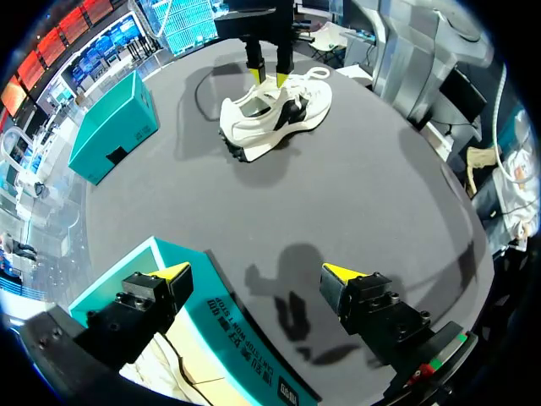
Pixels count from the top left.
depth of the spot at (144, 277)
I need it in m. 0.070 m
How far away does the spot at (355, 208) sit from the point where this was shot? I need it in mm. 290 mm
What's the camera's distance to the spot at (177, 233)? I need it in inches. 12.1 in
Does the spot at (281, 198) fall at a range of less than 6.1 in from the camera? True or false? false
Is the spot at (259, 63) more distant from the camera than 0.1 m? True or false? true
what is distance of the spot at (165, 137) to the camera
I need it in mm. 411 mm
